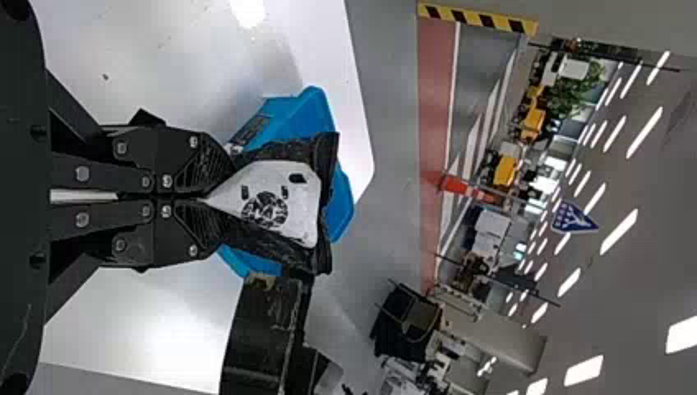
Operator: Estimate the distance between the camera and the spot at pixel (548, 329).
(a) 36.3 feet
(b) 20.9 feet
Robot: b
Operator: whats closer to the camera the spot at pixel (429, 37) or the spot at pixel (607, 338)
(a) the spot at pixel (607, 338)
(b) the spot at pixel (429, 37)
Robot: b
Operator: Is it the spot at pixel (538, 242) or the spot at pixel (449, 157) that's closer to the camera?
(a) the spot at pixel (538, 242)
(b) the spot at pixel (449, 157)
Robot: b
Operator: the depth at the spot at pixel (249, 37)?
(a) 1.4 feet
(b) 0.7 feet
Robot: a
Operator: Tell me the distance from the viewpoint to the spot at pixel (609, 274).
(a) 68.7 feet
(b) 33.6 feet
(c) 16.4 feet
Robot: c
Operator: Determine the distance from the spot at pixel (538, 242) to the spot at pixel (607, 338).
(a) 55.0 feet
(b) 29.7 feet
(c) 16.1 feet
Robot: c
